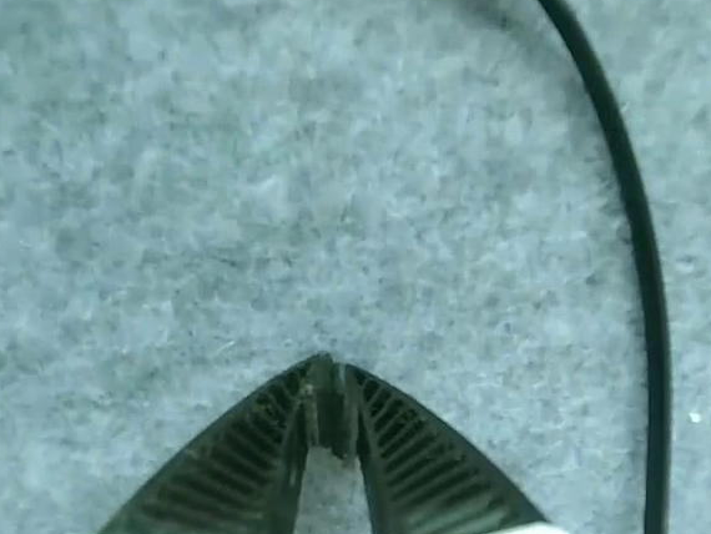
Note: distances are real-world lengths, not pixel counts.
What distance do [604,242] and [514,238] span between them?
0.061 feet

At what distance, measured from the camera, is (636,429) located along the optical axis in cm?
12.0

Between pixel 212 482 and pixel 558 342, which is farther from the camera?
pixel 558 342

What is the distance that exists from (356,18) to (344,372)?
0.225 feet

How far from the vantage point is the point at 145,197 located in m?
0.111

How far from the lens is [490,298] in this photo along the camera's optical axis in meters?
0.115

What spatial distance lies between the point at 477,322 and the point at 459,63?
0.051m

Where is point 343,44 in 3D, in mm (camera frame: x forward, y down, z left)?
(107, -42, 2)

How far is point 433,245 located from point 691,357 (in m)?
0.061

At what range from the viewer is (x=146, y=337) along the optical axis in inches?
4.55

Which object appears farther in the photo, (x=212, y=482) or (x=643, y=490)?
(x=643, y=490)

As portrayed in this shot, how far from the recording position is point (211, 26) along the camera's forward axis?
0.106 meters

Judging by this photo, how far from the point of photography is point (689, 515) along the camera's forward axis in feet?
0.400

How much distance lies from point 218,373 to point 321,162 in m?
0.048

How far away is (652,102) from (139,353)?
0.372 ft

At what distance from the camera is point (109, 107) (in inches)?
4.27

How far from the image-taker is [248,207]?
0.111 meters

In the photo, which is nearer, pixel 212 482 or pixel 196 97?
pixel 212 482

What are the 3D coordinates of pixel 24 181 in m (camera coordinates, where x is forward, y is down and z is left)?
(0.111, -0.016, 0.063)

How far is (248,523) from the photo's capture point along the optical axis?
81 millimetres

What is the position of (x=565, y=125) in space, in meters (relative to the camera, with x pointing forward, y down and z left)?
(0.109, -0.028, -0.041)
